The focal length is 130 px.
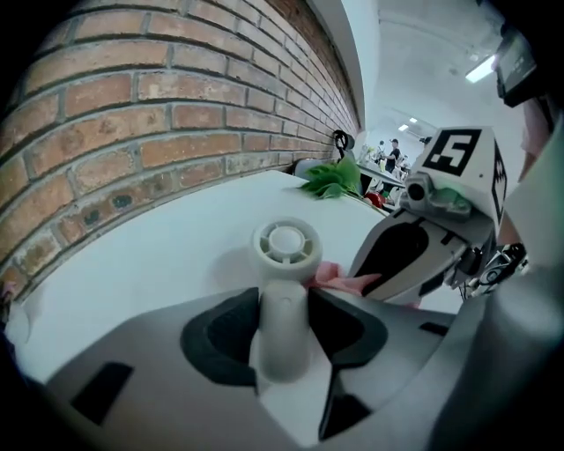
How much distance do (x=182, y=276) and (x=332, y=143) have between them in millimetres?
1259

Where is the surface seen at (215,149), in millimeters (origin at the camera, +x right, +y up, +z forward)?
(-150, 168, 257)

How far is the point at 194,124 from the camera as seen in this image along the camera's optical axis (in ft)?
0.625

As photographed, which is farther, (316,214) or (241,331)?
(316,214)

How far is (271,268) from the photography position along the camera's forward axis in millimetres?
102

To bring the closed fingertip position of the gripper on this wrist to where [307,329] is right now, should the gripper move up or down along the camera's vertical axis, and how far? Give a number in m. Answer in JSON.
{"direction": "down", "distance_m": 0.022}

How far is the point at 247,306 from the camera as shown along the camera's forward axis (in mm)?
75

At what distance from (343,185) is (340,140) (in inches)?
37.20

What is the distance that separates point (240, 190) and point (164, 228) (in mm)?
176

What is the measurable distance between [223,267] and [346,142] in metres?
1.094

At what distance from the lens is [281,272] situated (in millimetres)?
101

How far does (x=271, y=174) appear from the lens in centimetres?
41.9

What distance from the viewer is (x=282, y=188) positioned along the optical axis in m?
0.334

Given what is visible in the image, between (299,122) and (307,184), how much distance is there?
0.349 metres

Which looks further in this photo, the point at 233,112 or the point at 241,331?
the point at 233,112

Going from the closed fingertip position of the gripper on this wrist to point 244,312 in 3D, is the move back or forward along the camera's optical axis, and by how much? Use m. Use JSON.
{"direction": "back", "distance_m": 0.038}

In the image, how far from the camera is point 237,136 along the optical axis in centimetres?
28.7

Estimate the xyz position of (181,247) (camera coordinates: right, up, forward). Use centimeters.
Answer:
(-13.0, -3.0, 14.7)

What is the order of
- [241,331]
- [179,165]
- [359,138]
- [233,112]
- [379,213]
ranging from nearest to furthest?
[241,331]
[179,165]
[233,112]
[379,213]
[359,138]

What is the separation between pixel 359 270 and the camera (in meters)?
0.114

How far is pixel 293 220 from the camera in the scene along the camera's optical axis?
4.85 inches

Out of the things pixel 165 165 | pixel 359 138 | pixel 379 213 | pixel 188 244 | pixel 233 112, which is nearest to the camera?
pixel 188 244

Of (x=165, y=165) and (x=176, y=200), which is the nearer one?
(x=165, y=165)

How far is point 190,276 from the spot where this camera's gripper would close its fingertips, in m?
0.107

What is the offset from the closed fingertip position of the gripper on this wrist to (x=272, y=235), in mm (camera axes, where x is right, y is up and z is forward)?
(-16, 43, 4)

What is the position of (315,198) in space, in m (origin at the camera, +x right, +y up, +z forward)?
(0.082, 0.062, 0.314)

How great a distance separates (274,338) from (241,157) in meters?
0.382
